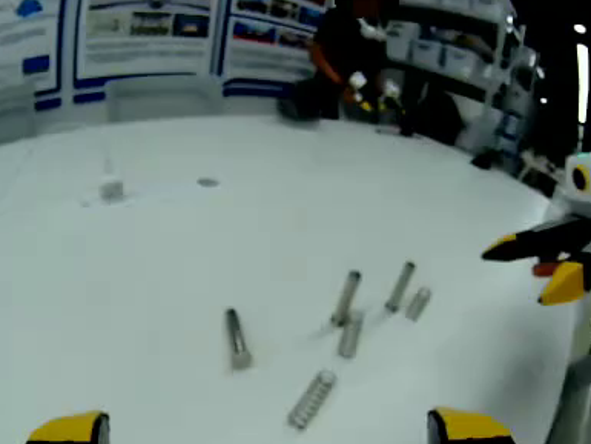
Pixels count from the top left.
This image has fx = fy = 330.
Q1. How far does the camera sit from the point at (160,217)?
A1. Approx. 41.4 centimeters

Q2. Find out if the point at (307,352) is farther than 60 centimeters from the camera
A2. Nope

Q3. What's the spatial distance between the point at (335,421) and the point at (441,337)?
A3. Approx. 16.4 centimeters

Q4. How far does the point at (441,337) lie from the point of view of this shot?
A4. Approx. 30.6 centimeters

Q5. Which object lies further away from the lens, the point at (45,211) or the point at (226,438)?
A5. The point at (45,211)

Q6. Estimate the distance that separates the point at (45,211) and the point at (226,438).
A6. Approx. 41.6 centimeters

